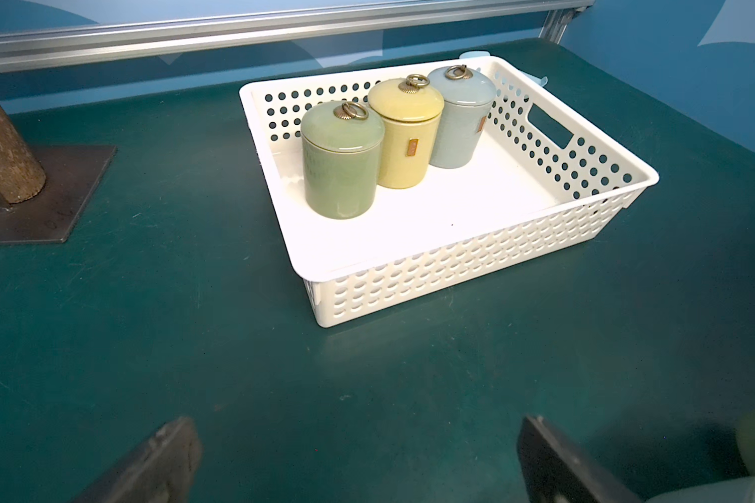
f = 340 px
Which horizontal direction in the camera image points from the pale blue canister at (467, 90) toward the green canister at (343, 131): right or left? left
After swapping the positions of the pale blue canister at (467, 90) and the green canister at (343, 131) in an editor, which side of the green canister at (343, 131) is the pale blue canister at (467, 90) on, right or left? left
